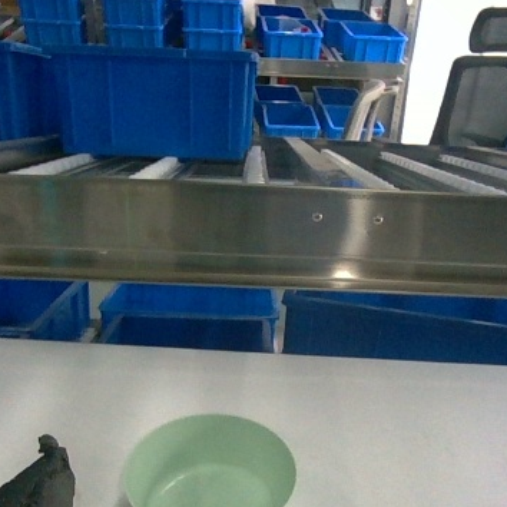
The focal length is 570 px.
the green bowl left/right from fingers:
0.055m left.
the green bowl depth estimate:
0.447m.
